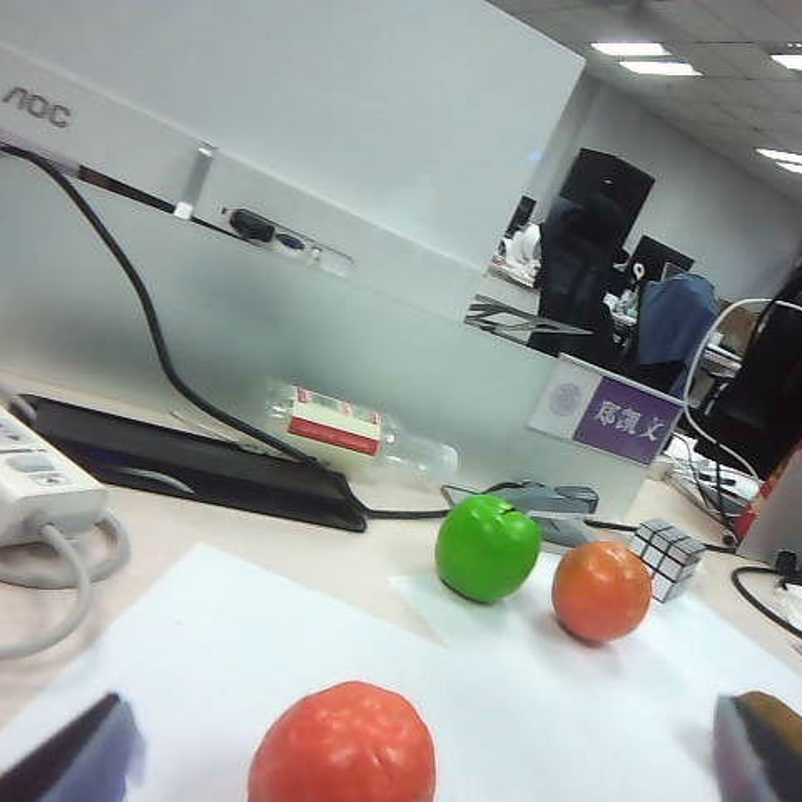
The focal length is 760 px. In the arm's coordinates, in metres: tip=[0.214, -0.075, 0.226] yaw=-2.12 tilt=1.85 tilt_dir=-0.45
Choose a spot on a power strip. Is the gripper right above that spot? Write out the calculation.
Power strip: pixel (14, 485)
Spot straight below the gripper: below the image
Gap right in the image ≈ -0.201 m
Gap up in the image ≈ 0.298 m
Image right, in the arm's axes = (cos(yaw), sin(yaw)) = (cos(-2.12), sin(-2.12)) = (-0.522, -0.853)
Image up, in the arm's axes = (-sin(yaw), cos(yaw)) = (0.853, -0.522)
Move = gap right * image right + gap up * image up = -0.201 * (-0.522, -0.853) + 0.298 * (0.853, -0.522) = (0.359, 0.016) m
New position = tip + move = (0.214, -0.075) + (0.359, 0.016) = (0.573, -0.059) m
Distance to move = sqrt(0.359^2 + 0.016^2) = 0.359 m
Lined up (within 0.02 m)? 0.359 >= 0.02, so no
